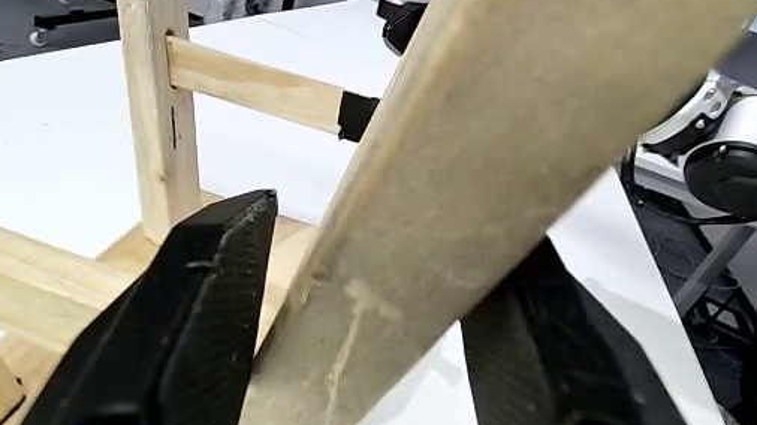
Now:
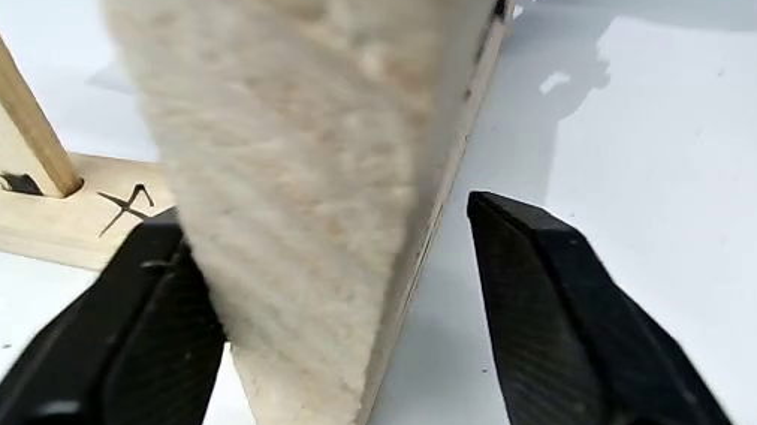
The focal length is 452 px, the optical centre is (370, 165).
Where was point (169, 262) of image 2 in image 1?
on the gripper
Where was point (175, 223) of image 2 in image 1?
on the gripper
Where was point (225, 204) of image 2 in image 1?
moved
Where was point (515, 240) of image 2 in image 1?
on the gripper
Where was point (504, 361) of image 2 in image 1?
on the gripper
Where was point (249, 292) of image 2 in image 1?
moved
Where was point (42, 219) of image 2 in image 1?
out of view
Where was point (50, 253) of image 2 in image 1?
out of view
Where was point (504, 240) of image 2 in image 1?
on the gripper
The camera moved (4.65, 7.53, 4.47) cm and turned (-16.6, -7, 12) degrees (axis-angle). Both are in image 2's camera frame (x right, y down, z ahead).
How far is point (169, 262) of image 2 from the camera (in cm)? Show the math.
In image 1: it moves with the camera, so can't triangulate
Depth by eye ≈ 6.5 cm
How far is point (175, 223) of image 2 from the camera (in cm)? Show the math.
In image 1: it moves with the camera, so can't triangulate
Depth by eye ≈ 7.1 cm
